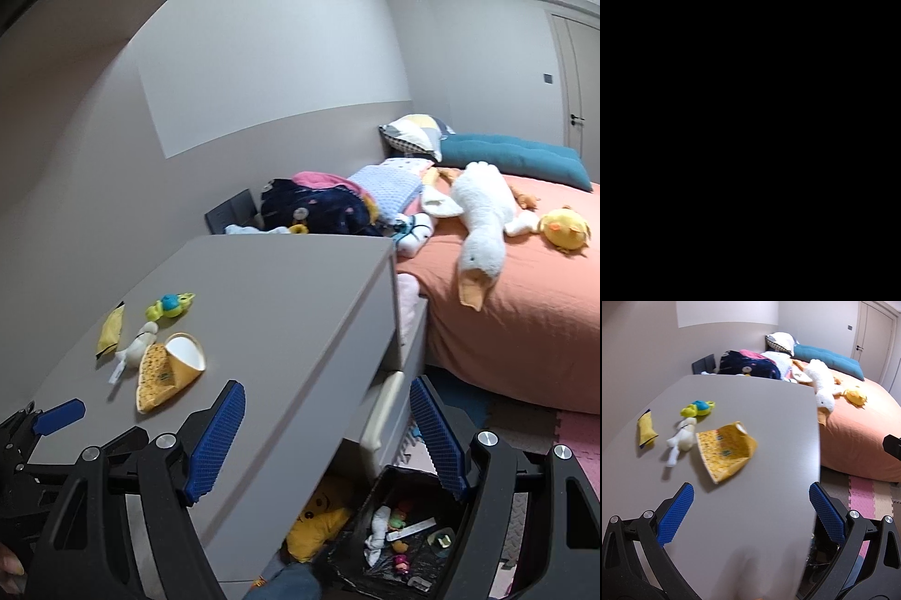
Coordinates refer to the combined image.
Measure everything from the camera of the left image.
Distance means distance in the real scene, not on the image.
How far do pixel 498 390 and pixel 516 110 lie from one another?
2.559m

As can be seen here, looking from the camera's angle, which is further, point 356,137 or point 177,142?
point 356,137

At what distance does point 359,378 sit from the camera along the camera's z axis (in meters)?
0.376

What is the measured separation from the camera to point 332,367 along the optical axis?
291 millimetres

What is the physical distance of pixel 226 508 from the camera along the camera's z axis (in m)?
0.174

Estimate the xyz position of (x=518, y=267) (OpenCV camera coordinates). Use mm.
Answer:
(648, -106, 659)

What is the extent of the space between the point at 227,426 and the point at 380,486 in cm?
66.3

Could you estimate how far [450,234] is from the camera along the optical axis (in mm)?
870

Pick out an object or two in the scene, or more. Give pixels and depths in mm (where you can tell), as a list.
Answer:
- yellow bag [165, 369]
- bed [557, 314]: 529 mm
- dresser drawer [391, 407]: 533 mm
- white goose plush [479, 230]: 711 mm
- yellow chick [564, 228]: 626 mm
- black trash bin [400, 535]: 552 mm

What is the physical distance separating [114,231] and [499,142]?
2095 millimetres

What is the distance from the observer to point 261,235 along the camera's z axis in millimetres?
552

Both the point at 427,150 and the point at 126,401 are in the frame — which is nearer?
the point at 126,401

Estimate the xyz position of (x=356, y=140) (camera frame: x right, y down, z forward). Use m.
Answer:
(0.273, -0.828, 1.283)

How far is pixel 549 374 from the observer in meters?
0.596

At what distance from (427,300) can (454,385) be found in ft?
1.378

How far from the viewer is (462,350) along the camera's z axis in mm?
753

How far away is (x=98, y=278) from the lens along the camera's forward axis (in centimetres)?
48.4

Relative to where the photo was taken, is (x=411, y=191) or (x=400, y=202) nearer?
(x=400, y=202)
